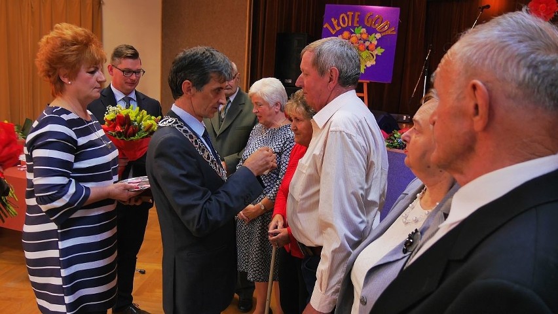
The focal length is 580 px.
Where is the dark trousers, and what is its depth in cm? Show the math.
Location: (128, 248)
Opposite edges: (120, 309), (133, 206)
Apparent span = √((133 − 120)² + (309 − 206)²) = 104 px
Real span ≈ 66.1 cm
Distance = focal length × real span ÷ apparent span = 580 × 66.1 ÷ 104 = 368.6 cm
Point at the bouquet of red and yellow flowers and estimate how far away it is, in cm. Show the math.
Location: (130, 130)
Opposite edges: (111, 106), (146, 151)
Apparent span = √((146 − 111)² + (151 − 106)²) = 57 px
Real span ≈ 31.7 cm
Distance = focal length × real span ÷ apparent span = 580 × 31.7 ÷ 57 = 322.6 cm
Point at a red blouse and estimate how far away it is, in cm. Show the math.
Location: (285, 195)
Opposite edges: (287, 251), (295, 144)
Apparent span = √((295 − 287)² + (251 − 144)²) = 107 px
Real span ≈ 60.5 cm
Distance = focal length × real span ÷ apparent span = 580 × 60.5 ÷ 107 = 327.9 cm
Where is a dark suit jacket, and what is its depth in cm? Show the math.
Location: (143, 105)
Opposite edges: (109, 86), (151, 206)
Apparent span = √((151 − 109)² + (206 − 86)²) = 127 px
Real span ≈ 86.4 cm
Distance = focal length × real span ÷ apparent span = 580 × 86.4 ÷ 127 = 394.6 cm
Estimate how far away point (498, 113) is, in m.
1.629
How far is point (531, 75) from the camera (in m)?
1.615
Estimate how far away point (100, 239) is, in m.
2.850
